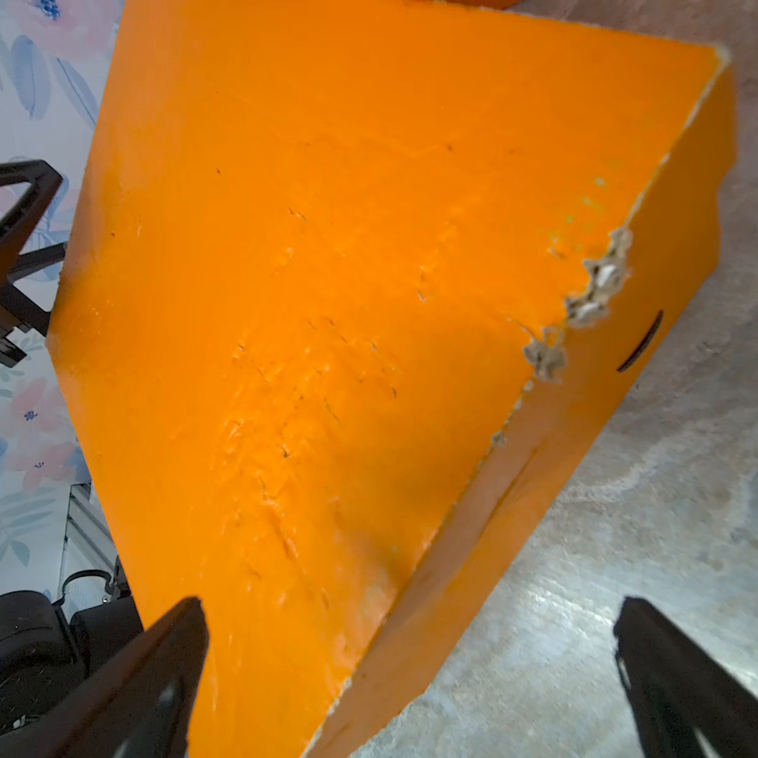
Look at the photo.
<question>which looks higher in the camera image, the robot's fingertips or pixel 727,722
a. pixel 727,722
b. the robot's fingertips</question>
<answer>b. the robot's fingertips</answer>
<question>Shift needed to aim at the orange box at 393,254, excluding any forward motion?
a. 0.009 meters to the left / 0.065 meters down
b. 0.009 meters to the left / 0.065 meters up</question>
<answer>b. 0.009 meters to the left / 0.065 meters up</answer>
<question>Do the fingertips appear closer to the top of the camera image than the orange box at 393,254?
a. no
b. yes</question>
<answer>a. no</answer>
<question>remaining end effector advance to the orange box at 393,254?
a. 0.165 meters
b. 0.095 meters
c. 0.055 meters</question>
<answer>c. 0.055 meters</answer>
